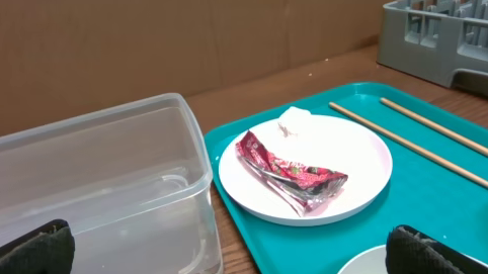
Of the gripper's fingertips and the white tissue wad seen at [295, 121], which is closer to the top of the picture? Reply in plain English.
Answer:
The white tissue wad seen at [295, 121] is nearer the top of the picture than the gripper's fingertips.
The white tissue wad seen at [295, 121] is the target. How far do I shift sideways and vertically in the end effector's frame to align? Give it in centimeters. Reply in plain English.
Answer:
The alignment correction needed for the white tissue wad seen at [295, 121] in the gripper frame is 8 cm to the right and 10 cm down.
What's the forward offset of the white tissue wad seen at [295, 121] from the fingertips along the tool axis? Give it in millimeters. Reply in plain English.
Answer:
For the fingertips to be even with the white tissue wad seen at [295, 121], the arm must advance 286 mm.
